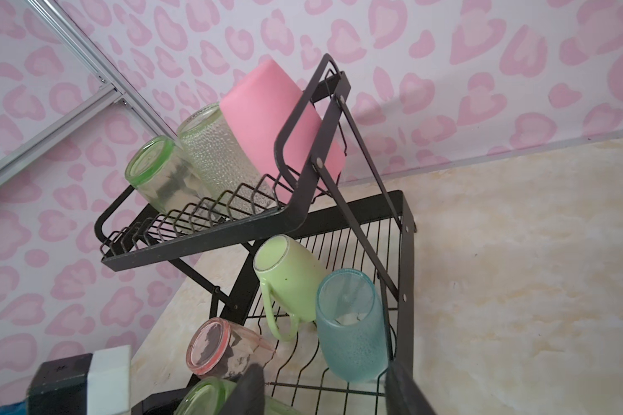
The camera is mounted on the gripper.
from the fingertips, is the yellow-green cup at <288, 270> under 21 in away
Yes or no?
Answer:
Yes
How far the fingers are from the dish rack at <358, 235>? Answer in inches.
Answer:
About 6.7 in
